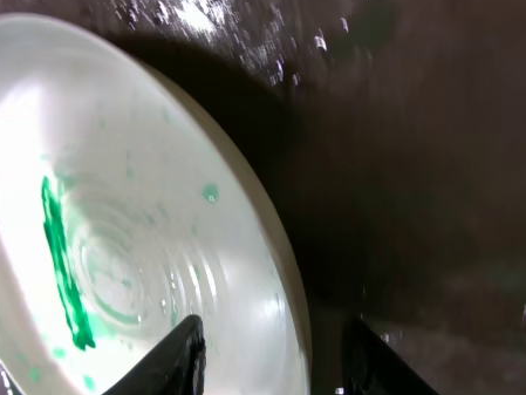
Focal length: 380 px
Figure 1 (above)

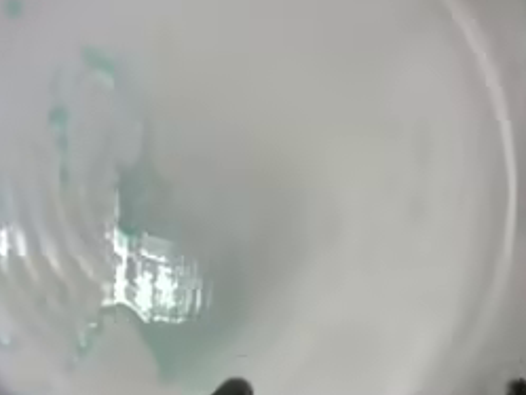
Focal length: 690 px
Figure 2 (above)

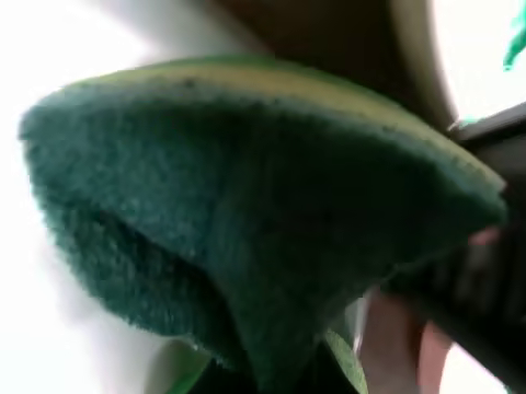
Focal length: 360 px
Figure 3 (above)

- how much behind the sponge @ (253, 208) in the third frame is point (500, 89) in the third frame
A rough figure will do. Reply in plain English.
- Point (500, 89) in the third frame is 58 mm farther back.
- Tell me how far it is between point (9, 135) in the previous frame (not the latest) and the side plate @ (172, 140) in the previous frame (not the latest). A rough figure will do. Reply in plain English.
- Estimated: 44 mm.
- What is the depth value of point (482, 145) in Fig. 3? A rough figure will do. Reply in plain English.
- Estimated at 72 mm.
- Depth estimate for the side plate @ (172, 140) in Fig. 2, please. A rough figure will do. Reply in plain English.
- 169 mm.
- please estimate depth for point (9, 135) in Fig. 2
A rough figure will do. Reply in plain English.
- Point (9, 135) in Fig. 2 sits about 183 mm away.
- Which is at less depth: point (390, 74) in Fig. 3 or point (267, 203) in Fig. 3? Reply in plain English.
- Point (267, 203) in Fig. 3 is closest.
